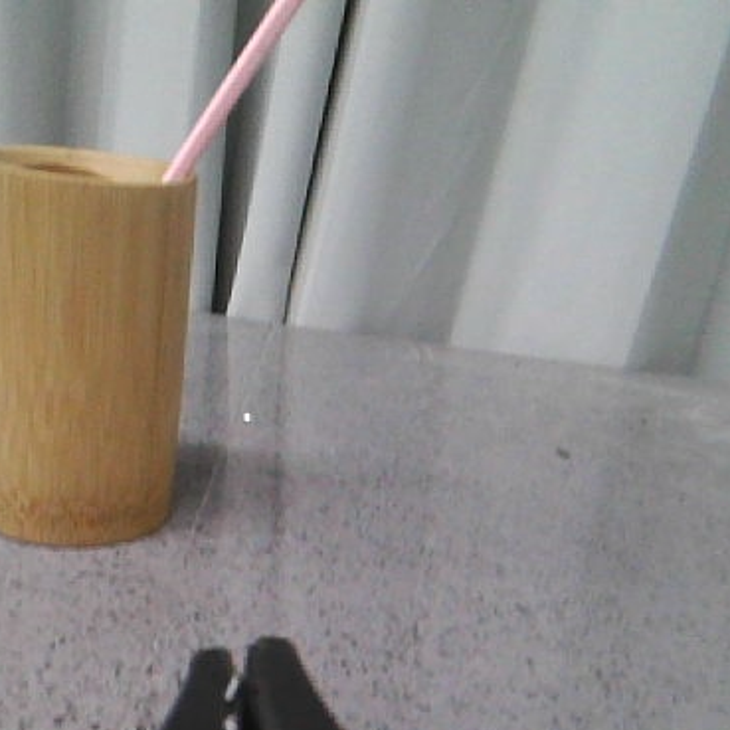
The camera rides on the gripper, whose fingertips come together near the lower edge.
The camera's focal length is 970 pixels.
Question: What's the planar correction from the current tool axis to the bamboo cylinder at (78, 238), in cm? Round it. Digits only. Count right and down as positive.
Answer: [-5, -3]

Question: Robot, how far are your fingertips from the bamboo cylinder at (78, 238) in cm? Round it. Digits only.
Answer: 22

